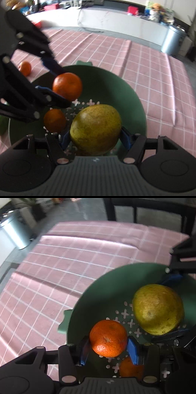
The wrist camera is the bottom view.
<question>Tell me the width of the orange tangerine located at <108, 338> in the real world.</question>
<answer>4 cm</answer>
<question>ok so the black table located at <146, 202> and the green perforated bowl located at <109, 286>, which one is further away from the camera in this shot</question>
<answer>the black table</answer>
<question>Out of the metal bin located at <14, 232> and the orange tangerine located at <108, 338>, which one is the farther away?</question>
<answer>the metal bin</answer>
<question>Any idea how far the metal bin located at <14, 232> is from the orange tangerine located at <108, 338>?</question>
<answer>144 cm</answer>
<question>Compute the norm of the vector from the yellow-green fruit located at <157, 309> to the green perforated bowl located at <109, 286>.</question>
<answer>9 cm</answer>
